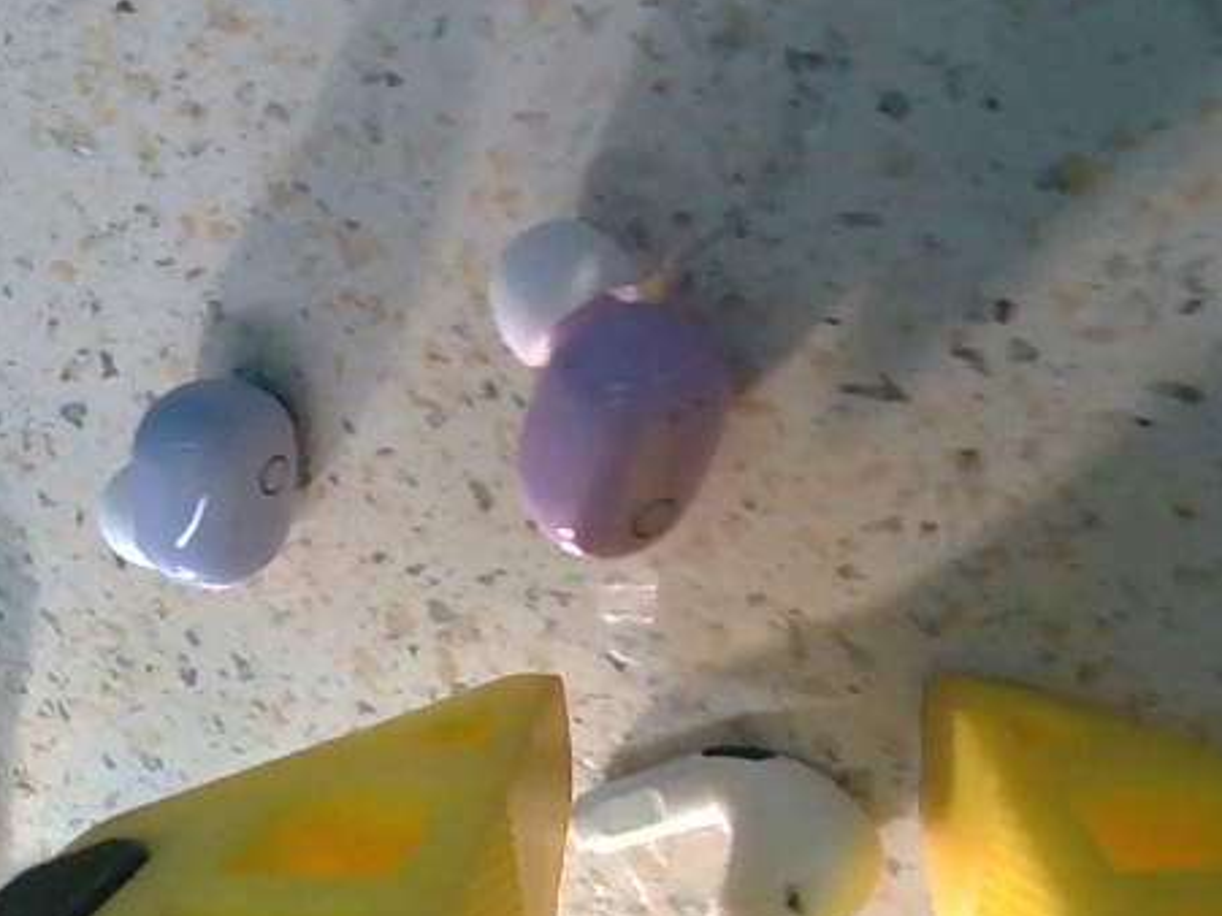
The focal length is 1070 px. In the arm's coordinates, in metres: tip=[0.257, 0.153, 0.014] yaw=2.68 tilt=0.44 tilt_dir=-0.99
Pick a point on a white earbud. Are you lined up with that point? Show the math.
White earbud: at (797, 873)
Going straight down, the gripper lands at: (765, 695)
Error right in the picture ≈ 0.006 m
Error up in the picture ≈ -0.010 m
Picture right, in the arm's axes = (cos(yaw), sin(yaw)) = (cos(2.68), sin(2.68)) = (-0.895, 0.445)
Picture up, in the arm's axes = (-sin(yaw), cos(yaw)) = (-0.445, -0.895)
Move = error right × picture right + error up × picture up = 0.006 × (-0.895, 0.445) + (-0.010) × (-0.445, -0.895) = (-0.001, 0.012) m
New position = tip + move = (0.257, 0.153) + (-0.001, 0.012) = (0.256, 0.165) m
Distance to move = √((-0.001)² + 0.012²) = 0.012 m
Lined up (within 0.02 m)? 0.012 < 0.02, so yes
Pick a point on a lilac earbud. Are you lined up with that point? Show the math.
Lilac earbud: at (624, 421)
Going straight down, the gripper lands at: (765, 695)
Error right in the picture ≈ -0.006 m
Error up in the picture ≈ 0.030 m
Picture right, in the arm's axes = (cos(yaw), sin(yaw)) = (cos(2.68), sin(2.68)) = (-0.895, 0.445)
Picture up, in the arm's axes = (-sin(yaw), cos(yaw)) = (-0.445, -0.895)
Move = error right × picture right + error up × picture up = -0.006 × (-0.895, 0.445) + 0.030 × (-0.445, -0.895) = (-0.008, -0.030) m
New position = tip + move = (0.257, 0.153) + (-0.008, -0.030) = (0.249, 0.123) m
Distance to move = √((-0.008)² + (-0.030)²) = 0.031 m
Lined up (within 0.02 m)? 0.031 ≥ 0.02, so no
